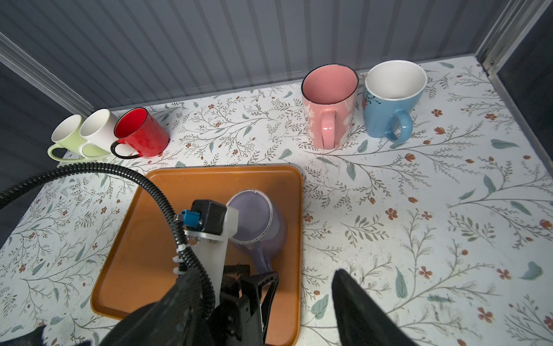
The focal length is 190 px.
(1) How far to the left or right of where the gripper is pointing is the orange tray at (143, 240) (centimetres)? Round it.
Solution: Left: 24 cm
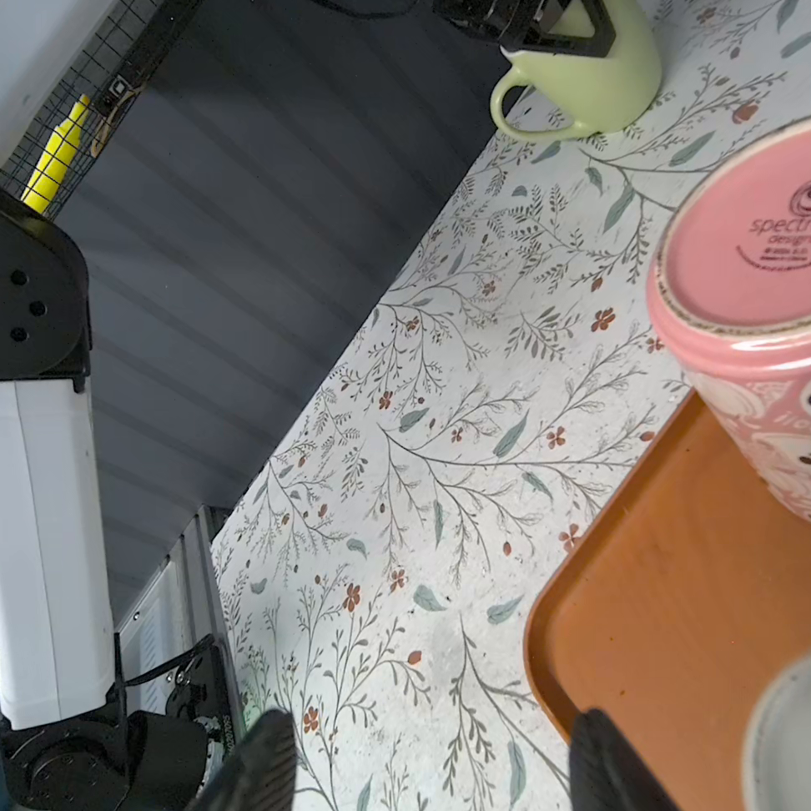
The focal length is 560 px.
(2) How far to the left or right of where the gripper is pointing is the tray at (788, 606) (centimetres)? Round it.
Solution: Right: 14 cm
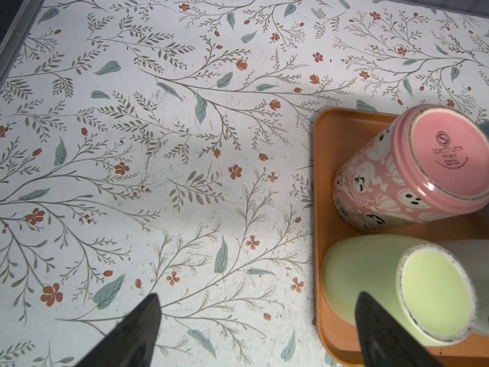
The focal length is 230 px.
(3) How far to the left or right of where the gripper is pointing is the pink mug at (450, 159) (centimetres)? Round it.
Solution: Right: 15 cm
